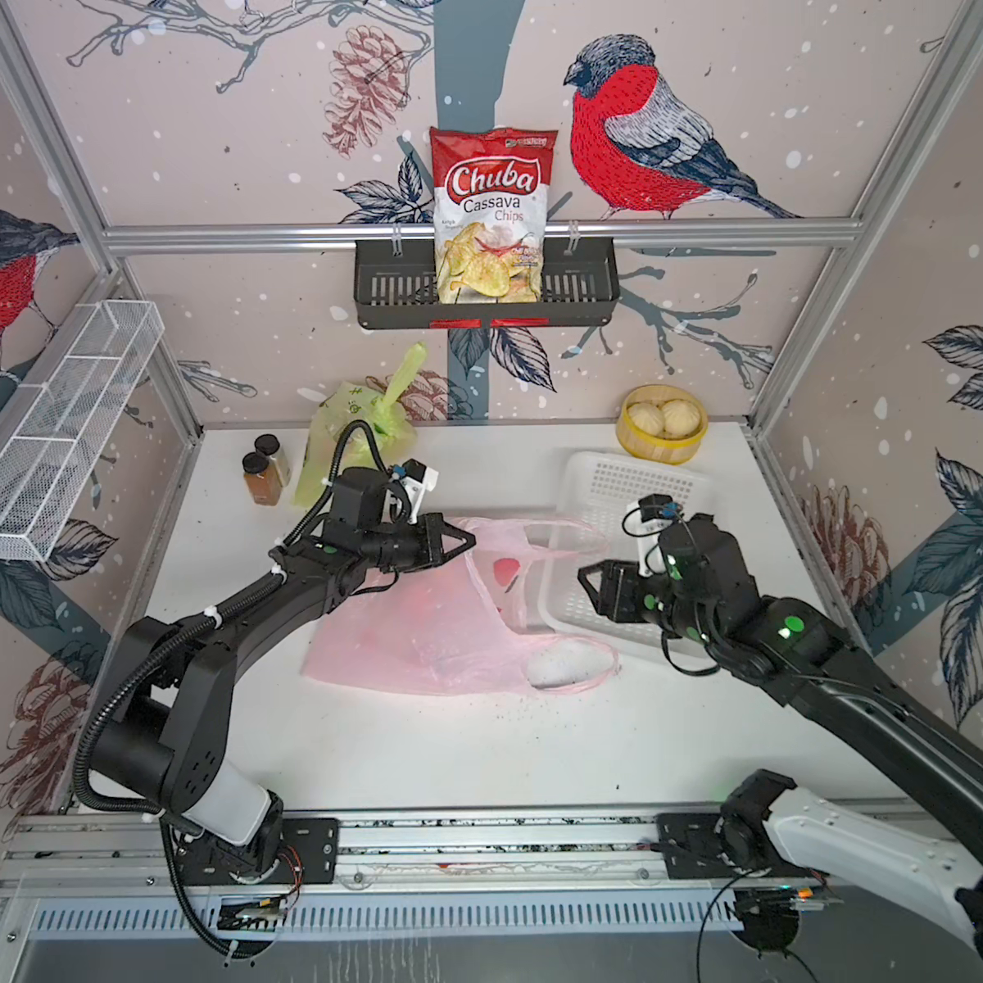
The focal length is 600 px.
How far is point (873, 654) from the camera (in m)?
0.959
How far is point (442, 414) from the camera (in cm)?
126.4
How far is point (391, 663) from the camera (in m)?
0.897
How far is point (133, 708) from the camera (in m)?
0.471
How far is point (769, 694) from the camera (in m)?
0.531
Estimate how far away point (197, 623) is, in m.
0.495
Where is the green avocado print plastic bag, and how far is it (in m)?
(349, 401), 0.985 m
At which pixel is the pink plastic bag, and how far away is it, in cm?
(450, 624), 87.5 cm
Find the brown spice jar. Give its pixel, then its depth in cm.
(263, 482), 105.8 cm
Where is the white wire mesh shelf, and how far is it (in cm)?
(118, 332), 94.3 cm
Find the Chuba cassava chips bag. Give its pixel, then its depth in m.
(489, 243), 0.867 m
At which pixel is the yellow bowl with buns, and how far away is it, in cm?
(658, 423), 115.2 cm
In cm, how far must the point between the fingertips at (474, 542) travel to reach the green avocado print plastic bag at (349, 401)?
32.8
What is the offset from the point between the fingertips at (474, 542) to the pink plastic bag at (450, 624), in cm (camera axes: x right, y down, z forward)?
-3.4, 12.4, 3.4
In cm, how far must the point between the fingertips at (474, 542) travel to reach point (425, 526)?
10.9
